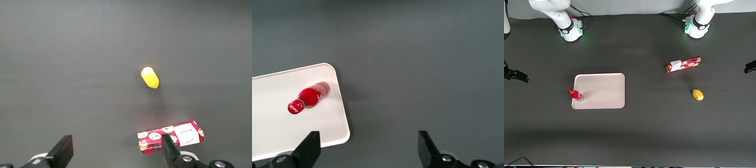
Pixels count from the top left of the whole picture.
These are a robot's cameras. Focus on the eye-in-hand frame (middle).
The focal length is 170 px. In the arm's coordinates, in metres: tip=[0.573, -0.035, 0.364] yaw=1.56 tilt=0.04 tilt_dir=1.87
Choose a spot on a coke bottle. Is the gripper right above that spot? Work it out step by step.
Coke bottle: at (308, 97)
Where the gripper would land: (371, 80)
Gap right in the picture ~ -0.146 m
Gap up in the picture ~ -0.021 m
Picture right, in the arm's axes = (cos(yaw), sin(yaw)) = (cos(1.56), sin(1.56)) = (0.011, 1.000)
Picture up, in the arm's axes = (-sin(yaw), cos(yaw)) = (-1.000, 0.011)
Move = gap right * picture right + gap up * picture up = -0.146 * (0.011, 1.000) + (-0.021) * (-1.000, 0.011) = (0.019, -0.146) m
Goal = tip + move = (0.573, -0.035) + (0.019, -0.146) = (0.592, -0.181) m
Length of the move = sqrt(0.019**2 + (-0.146)**2) = 0.147 m
Lined up (within 0.02 m)? 0.147 >= 0.02, so no
